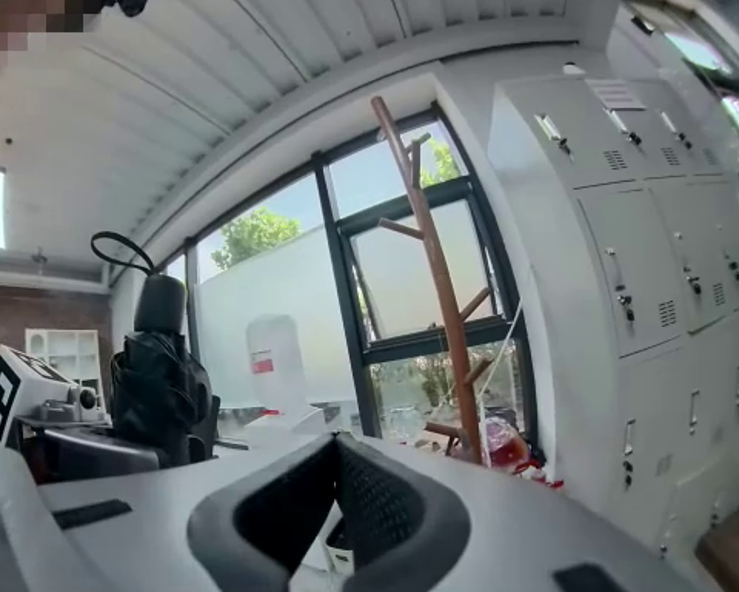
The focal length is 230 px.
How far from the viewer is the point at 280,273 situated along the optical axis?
1644mm

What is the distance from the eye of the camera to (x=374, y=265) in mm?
1525

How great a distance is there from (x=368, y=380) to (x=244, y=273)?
133.0cm

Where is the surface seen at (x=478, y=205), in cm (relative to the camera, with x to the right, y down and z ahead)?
(61.6, -51.0, 124.5)

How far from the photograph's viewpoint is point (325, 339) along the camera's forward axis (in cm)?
147.7

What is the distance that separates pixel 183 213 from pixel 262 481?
248.1 cm

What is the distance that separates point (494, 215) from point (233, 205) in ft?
6.853

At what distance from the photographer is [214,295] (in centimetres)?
186.5

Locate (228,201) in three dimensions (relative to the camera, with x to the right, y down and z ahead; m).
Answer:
(-1.237, -0.880, 1.799)

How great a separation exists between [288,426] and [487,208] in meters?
1.461

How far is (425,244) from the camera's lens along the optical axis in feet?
1.463

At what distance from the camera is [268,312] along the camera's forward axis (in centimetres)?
164.3

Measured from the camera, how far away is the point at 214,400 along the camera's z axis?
3.676 ft

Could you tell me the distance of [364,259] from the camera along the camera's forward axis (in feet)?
5.076

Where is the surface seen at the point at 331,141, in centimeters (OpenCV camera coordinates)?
(-25.2, -115.3, 155.5)

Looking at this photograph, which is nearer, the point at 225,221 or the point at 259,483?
the point at 259,483

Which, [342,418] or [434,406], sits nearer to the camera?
[434,406]

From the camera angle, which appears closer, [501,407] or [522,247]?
[522,247]

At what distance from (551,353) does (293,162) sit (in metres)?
2.008

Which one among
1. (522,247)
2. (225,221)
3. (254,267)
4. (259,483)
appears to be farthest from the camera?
(225,221)

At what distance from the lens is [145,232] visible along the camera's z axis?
5.889ft

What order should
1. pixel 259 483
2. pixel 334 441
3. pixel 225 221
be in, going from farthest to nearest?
pixel 225 221 → pixel 334 441 → pixel 259 483

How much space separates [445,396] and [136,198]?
315.8 centimetres
